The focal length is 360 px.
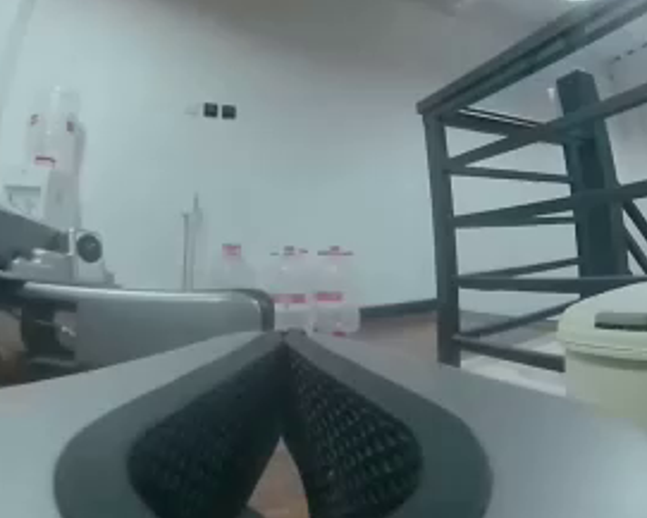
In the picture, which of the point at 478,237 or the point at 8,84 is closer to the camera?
the point at 8,84

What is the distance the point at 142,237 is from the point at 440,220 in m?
1.842

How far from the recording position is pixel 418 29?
310.4 cm

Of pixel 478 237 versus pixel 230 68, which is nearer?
pixel 230 68

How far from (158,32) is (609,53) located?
6680mm

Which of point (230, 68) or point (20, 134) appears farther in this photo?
point (230, 68)

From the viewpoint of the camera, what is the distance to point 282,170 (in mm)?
2549

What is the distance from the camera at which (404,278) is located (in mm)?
2878

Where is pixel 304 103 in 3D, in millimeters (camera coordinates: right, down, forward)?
(-138, -1199, 2623)

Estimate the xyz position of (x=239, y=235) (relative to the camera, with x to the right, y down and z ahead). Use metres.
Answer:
(-0.564, -0.149, 2.427)

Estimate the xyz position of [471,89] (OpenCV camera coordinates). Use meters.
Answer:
(0.486, -0.509, 1.020)

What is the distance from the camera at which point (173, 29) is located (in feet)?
7.246

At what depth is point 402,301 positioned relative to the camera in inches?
111.73

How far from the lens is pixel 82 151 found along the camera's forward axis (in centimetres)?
201.8

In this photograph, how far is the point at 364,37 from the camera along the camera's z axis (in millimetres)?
2849

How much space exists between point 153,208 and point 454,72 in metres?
3.096

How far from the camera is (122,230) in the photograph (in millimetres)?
2143

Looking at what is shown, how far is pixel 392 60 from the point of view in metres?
2.955

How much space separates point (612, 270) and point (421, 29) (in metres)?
2.851

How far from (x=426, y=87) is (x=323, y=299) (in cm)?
217.1

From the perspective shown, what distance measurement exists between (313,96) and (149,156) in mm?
1365
